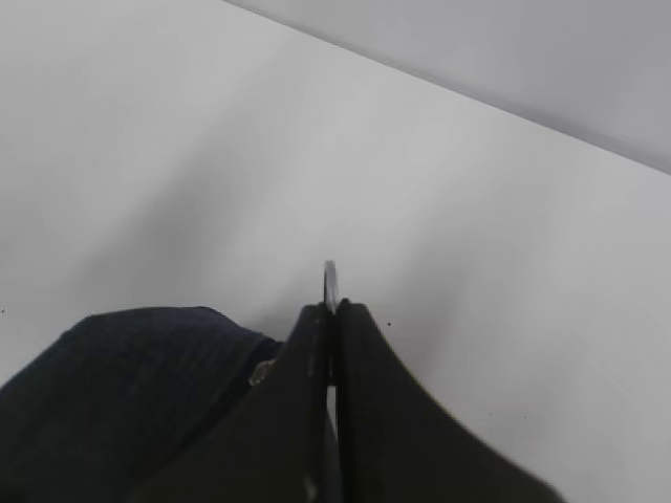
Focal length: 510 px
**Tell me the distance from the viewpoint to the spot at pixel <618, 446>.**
That's 27.0 centimetres.

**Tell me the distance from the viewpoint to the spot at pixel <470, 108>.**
That's 38.3 centimetres.

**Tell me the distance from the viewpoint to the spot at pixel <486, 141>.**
That's 36.8 centimetres.

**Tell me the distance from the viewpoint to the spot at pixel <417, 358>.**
That's 29.4 centimetres.

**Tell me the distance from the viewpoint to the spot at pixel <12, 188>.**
That's 35.8 centimetres.

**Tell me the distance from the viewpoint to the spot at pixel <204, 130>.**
That's 38.1 centimetres.

